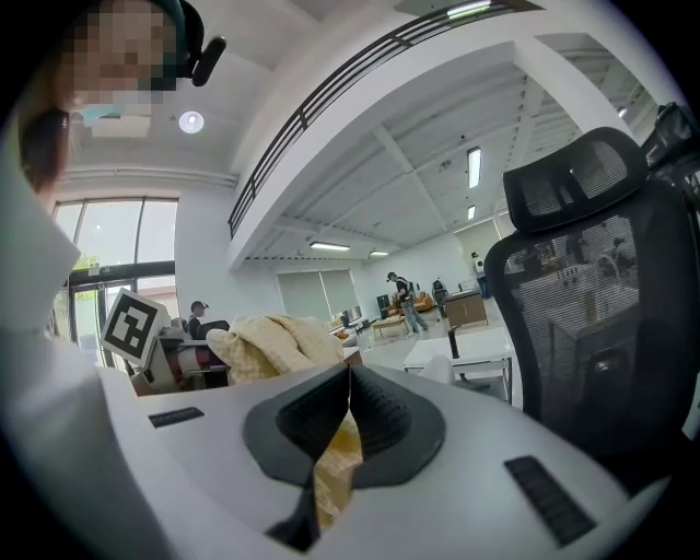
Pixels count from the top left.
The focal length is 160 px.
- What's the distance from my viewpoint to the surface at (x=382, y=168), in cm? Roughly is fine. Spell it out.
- Two hundred centimetres
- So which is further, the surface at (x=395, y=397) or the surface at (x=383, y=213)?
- The surface at (x=383, y=213)
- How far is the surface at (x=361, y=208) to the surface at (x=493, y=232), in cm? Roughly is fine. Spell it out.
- Three hundred eighty-six centimetres
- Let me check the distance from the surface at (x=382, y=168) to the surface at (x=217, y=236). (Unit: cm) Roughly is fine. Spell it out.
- Three hundred seventy-four centimetres
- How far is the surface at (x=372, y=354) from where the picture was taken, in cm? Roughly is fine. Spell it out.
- Three hundred twenty-three centimetres
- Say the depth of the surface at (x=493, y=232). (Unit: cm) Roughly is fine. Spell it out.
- Three hundred sixty-seven centimetres
